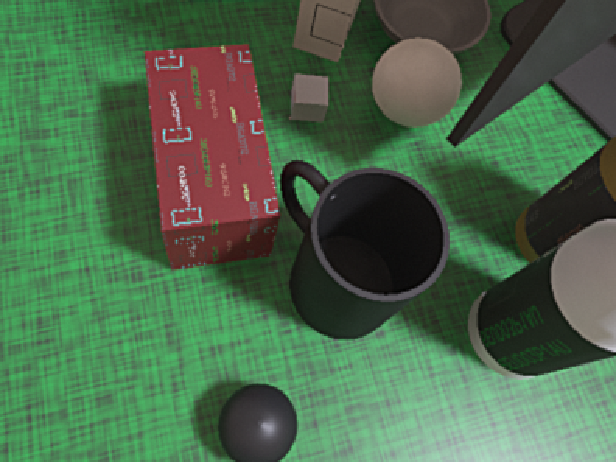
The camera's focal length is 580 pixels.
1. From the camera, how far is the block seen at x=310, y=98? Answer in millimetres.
425 millimeters.
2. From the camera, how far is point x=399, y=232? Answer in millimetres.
369 millimeters.
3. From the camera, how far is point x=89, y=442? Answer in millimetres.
352 millimeters.
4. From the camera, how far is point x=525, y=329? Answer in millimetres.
335 millimeters.
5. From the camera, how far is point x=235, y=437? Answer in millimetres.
326 millimeters.
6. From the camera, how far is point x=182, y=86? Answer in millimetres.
355 millimeters.
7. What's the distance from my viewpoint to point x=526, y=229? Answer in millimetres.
421 millimeters.
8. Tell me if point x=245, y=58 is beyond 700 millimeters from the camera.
No.
